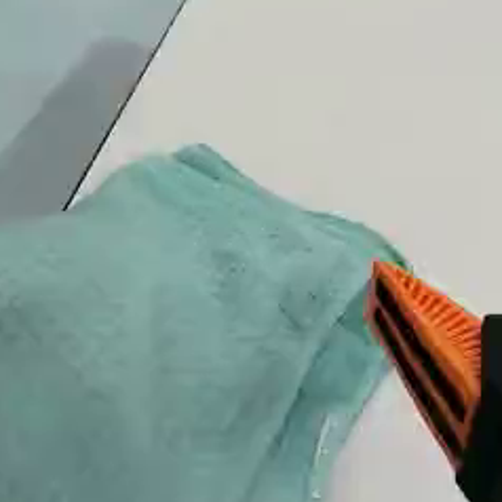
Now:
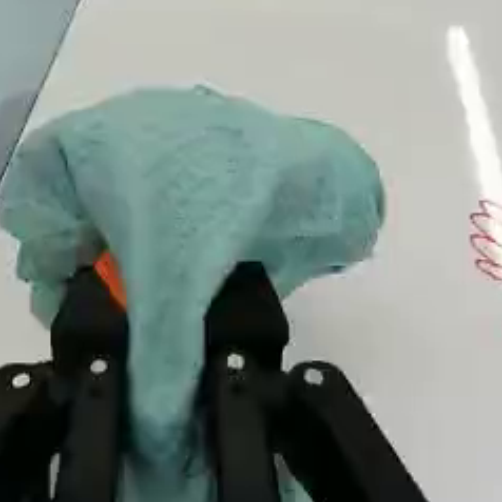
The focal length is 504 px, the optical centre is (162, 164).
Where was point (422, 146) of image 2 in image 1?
out of view
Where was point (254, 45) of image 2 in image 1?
out of view
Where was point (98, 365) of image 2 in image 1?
moved
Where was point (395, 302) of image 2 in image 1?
out of view
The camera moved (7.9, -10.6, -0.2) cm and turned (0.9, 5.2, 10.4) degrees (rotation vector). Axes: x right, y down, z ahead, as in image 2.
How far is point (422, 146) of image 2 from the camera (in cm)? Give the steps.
Same point in image 1: out of view, so can't triangulate
Depth by eye ≈ 40.0 cm
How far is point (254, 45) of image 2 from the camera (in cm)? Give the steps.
Same point in image 1: out of view, so can't triangulate
Depth by eye ≈ 49.5 cm
